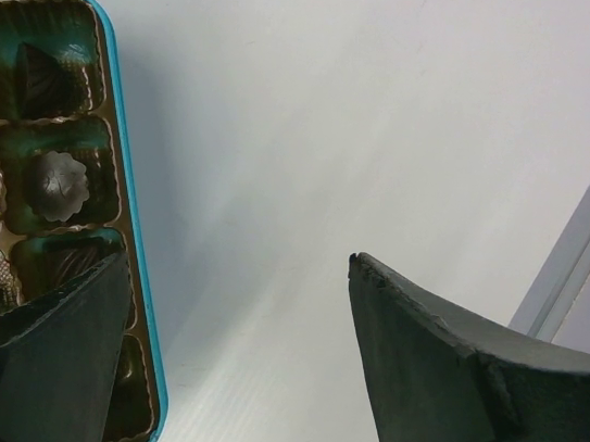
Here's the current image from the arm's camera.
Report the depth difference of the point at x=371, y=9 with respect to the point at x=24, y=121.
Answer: Estimated 112 millimetres.
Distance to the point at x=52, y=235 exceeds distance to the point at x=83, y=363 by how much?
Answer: It's 65 millimetres farther away.
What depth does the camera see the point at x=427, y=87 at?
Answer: I'd estimate 286 millimetres.
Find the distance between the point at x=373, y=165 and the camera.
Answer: I'd say 275 millimetres.
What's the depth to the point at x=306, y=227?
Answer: It's about 261 millimetres away.
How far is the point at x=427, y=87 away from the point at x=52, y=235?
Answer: Just about 223 millimetres.
